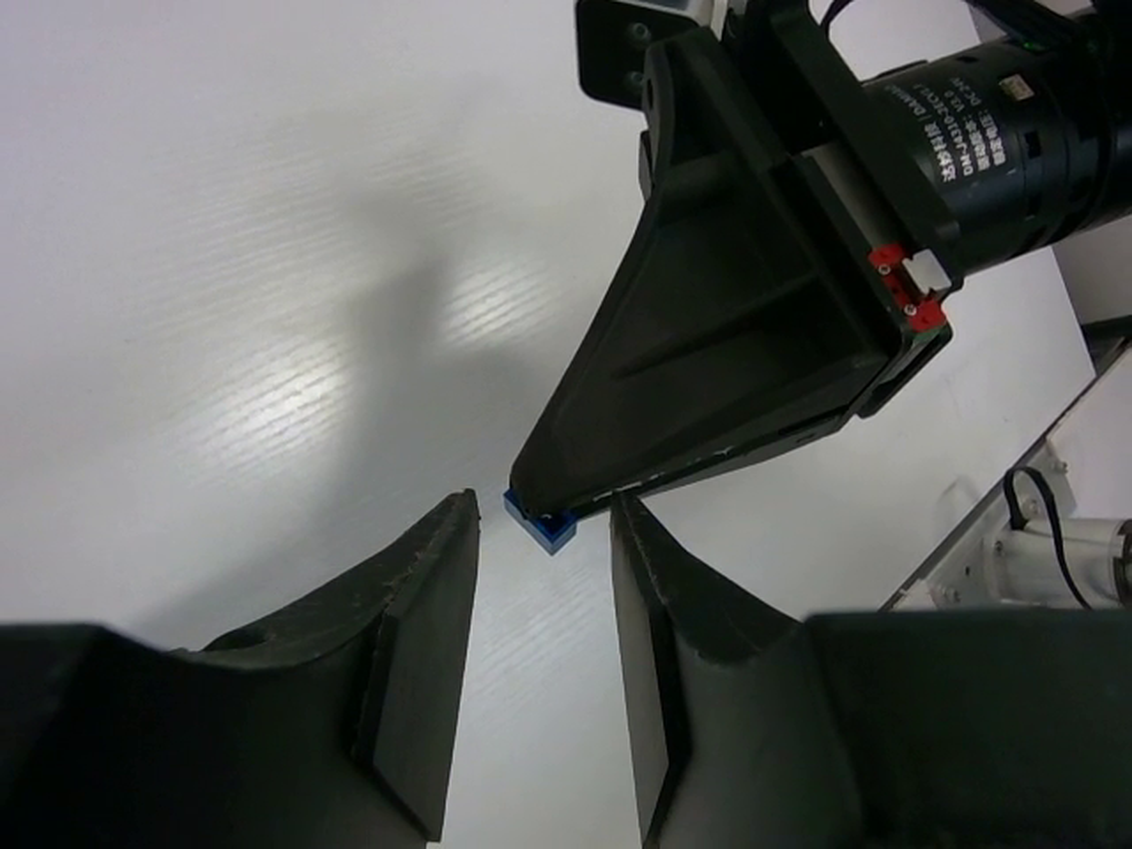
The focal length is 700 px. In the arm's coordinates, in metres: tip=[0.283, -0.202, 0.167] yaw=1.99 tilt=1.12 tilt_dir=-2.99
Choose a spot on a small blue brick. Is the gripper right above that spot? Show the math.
Small blue brick: at (552, 531)
Spot straight below the gripper: (536, 512)
Gap right in the image ≈ 0.005 m
Gap up in the image ≈ -0.003 m
Image right, in the arm's axes = (cos(yaw), sin(yaw)) = (cos(1.99), sin(1.99)) = (-0.407, 0.913)
Image up, in the arm's axes = (-sin(yaw), cos(yaw)) = (-0.913, -0.407)
Move = gap right × image right + gap up × image up = 0.005 × (-0.407, 0.913) + (-0.003) × (-0.913, -0.407) = (0.001, 0.006) m
Target = tip + move = (0.283, -0.202) + (0.001, 0.006) = (0.284, -0.196) m
Length of the move = √(0.001² + 0.006²) = 0.006 m
Lined up (within 0.02 m)? 0.006 < 0.02, so yes
